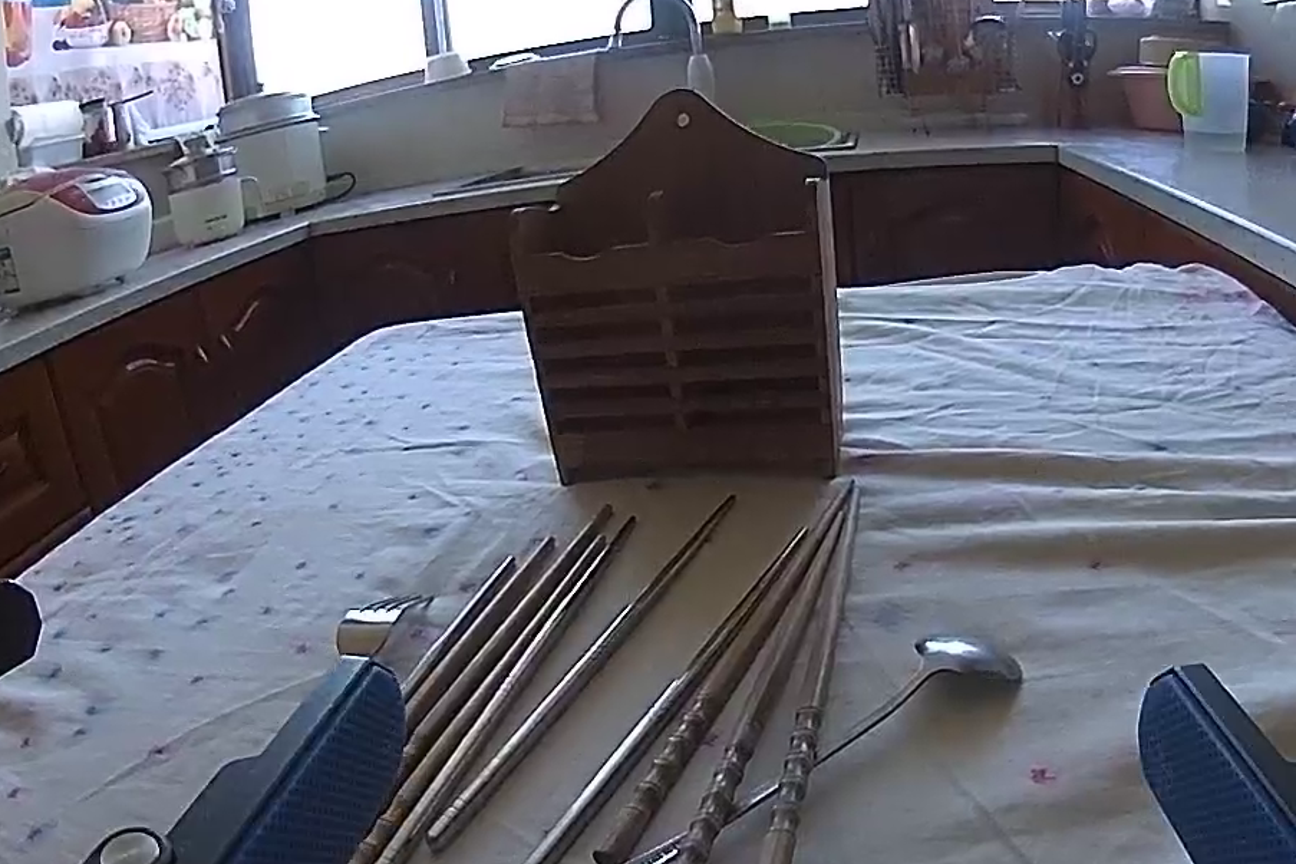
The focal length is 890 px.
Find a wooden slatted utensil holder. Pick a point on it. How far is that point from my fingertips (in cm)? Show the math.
Where the fingertips would meet: at (773, 654), depth ≈ 12.9 cm
Wooden slatted utensil holder: at (679, 270), depth ≈ 39.1 cm
Forward = object depth - fingertip depth = 39.1 - 12.9 = 26.2 cm
Right of the fingertips ≈ -4.0 cm
Down from the fingertips ≈ -9.9 cm
Distance = √(forward² + right² + down²) = √(26.2² + (-4.0)² + (-9.9)²) = 28.3 cm
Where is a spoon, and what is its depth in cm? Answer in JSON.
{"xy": [950, 658], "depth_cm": 26.8}
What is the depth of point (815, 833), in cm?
21.3
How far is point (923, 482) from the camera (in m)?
0.40
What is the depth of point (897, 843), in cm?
20.5
